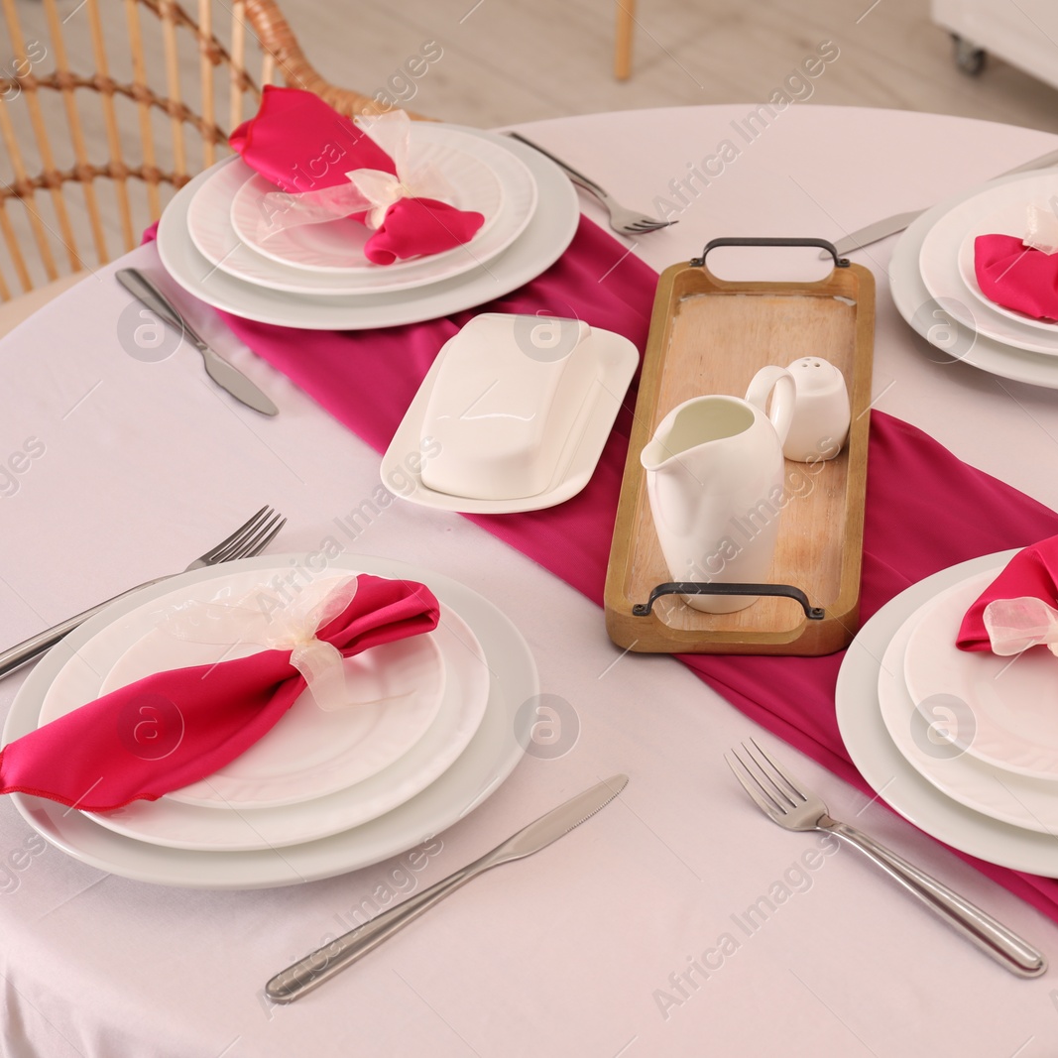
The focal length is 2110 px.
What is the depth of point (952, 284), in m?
1.365
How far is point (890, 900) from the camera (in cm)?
100.6
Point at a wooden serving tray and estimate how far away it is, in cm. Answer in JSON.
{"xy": [816, 492], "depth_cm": 123.8}
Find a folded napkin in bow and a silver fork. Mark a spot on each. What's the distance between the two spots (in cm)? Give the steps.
Folded napkin in bow: at (205, 701), depth: about 103.4 cm
Silver fork: at (909, 876), depth: about 100.5 cm
Gap across the image: about 35.2 cm
Depth gap = 103.4 - 100.5 = 2.9 cm
Total distance = sqrt(gap across the image^2 + depth gap^2) = sqrt(35.2^2 + 2.9^2) = 35.3 cm
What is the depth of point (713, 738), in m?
1.093
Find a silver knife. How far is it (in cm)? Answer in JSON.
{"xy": [438, 890], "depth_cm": 100.6}
